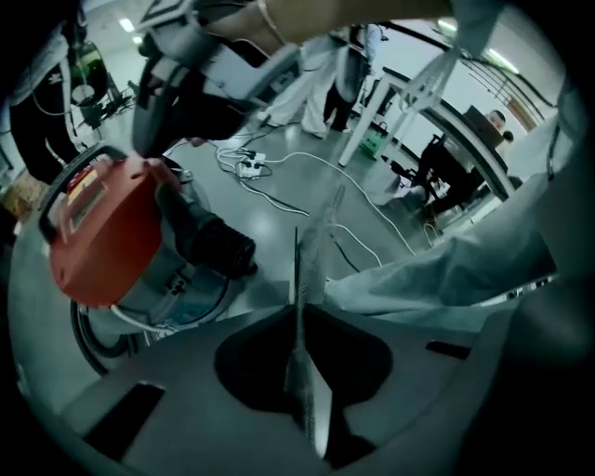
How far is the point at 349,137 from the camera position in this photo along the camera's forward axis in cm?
150.1

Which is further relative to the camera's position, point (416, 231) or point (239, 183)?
point (416, 231)

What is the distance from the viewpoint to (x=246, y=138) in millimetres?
928

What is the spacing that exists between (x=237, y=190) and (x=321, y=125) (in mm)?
1072

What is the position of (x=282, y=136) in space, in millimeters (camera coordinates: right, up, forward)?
(-135, 867, 1059)

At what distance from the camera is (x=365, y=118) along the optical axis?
68.8 centimetres

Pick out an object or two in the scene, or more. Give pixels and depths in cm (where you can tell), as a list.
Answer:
- thin strip (311, 250)
- floor (270, 227): 61.5 cm
- vacuum (102, 232)

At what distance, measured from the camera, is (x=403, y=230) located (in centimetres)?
88.2

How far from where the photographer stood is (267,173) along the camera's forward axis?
0.771 metres

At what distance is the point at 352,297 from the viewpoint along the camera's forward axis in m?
0.380

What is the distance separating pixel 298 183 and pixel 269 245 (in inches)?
17.03

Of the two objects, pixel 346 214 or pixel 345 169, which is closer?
pixel 346 214

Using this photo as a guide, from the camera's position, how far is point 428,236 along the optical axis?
962 millimetres

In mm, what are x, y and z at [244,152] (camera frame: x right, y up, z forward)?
(-347, 555, 809)

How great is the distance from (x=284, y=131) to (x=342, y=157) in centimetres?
60.6

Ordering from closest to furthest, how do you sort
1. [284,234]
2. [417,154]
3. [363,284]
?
[363,284]
[284,234]
[417,154]

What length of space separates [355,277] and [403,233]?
28.29 inches

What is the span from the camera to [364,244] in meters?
0.712
